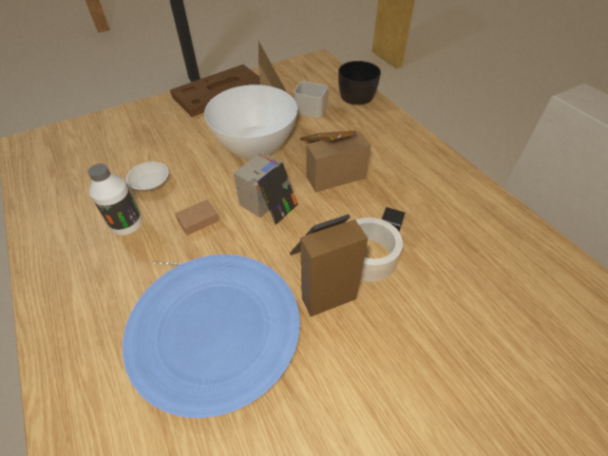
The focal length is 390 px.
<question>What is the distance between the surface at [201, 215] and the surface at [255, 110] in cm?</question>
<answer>32.2 centimeters</answer>
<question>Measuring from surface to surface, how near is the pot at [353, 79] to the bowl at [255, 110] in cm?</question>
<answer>16.5 centimeters</answer>
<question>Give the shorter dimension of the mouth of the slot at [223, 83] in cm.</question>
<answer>3.5 centimeters</answer>
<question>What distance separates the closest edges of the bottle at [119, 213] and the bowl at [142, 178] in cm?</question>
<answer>3.9 centimeters</answer>
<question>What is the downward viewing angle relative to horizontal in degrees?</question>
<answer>50°</answer>
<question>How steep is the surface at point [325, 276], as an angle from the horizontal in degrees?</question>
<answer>90°</answer>
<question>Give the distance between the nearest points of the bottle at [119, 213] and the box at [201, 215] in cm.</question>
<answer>6.6 centimeters</answer>
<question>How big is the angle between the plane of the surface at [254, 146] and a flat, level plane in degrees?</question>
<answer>71°</answer>
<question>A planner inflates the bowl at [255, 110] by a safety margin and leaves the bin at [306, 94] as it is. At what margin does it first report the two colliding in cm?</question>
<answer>5.6 centimeters</answer>
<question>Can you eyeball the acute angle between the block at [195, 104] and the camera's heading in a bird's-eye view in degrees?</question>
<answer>54°</answer>
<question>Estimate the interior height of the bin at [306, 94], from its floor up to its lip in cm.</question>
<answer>5.2 centimeters</answer>
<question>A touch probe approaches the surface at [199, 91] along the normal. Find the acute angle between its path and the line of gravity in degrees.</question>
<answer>1°</answer>
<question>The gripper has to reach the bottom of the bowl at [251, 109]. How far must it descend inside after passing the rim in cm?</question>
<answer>8.3 centimeters</answer>
